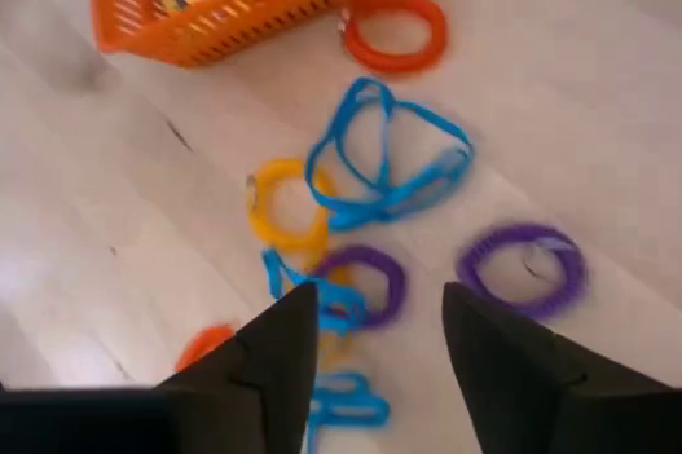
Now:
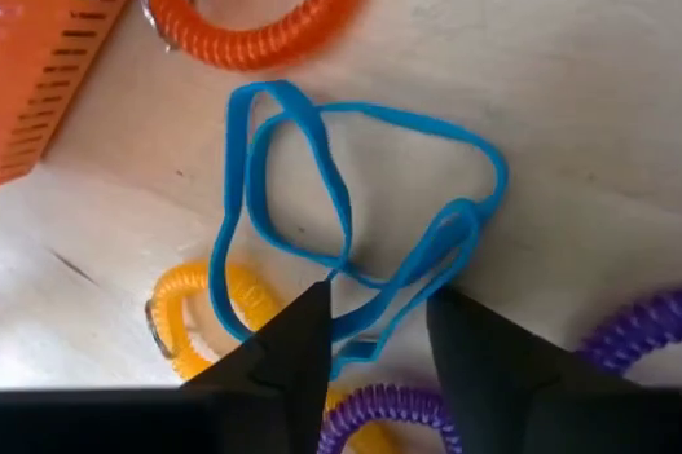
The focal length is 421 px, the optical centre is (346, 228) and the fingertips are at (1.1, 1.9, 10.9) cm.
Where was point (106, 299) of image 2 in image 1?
[193, 161]
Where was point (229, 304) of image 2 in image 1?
[313, 184]
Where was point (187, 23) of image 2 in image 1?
[353, 35]
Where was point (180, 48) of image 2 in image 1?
[346, 45]
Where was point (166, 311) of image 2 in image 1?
[259, 180]
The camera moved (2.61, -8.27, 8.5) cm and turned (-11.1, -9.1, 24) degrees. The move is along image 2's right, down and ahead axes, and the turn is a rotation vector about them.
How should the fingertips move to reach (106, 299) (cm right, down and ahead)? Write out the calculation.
Match in image 1: (193, 161)
Lens distortion: small
Corrected for the turn = (193, 161) rotated by (11.1, 9.1, -24) degrees = (229, 137)
Disparity in y = 137 − 299 = -162 px
Pixels from centre = 137 − 228 = -91 px
Depth = (focal length × move down − pixels from centre × move ahead) / disparity = (421 × (-8.27) − (-91) × 8.5) / (-162) = (-3481.67 − (-773.5)) / (-162) = -2708.17 / (-162) = 16.7 cm
Right of the camera = (x − centre x) × depth / focal length = (106 − 346) × 16.7 / 421 = -9.5 cm
Down from the camera = (y − centre y) × depth / focal length = (299 − 228) × 16.7 / 421 = 2.8 cm
Offset = (right, down, depth) − fingertips = (-9.5, 2.8, 16.7) − (1.1, 1.9, 10.9) = (-10.6, 0.9, 5.8) cm
Between the fingers? no
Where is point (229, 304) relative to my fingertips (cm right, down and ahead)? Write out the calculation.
Match in image 1: (313, 184)
Lens distortion: small
Corrected for the turn = (313, 184) rotated by (11.1, 9.1, -24) degrees = (345, 105)
Disparity in y = 105 − 304 = -199 px
Pixels from centre = 105 − 228 = -123 px
Depth = (focal length × move down − pixels from centre × move ahead) / disparity = (421 × (-8.27) − (-123) × 8.5) / (-199) = (-3481.67 − (-1045.5)) / (-199) = -2436.17 / (-199) = 12.2 cm
Right of the camera = (x − centre x) × depth / focal length = (229 − 346) × 12.2 / 421 = -3.4 cm
Down from the camera = (y − centre y) × depth / focal length = (304 − 228) × 12.2 / 421 = 2.2 cm
Offset = (right, down, depth) − fingertips = (-3.4, 2.2, 12.2) − (1.1, 1.9, 10.9) = (-4.5, 0.3, 1.3) cm
Between the fingers? maybe
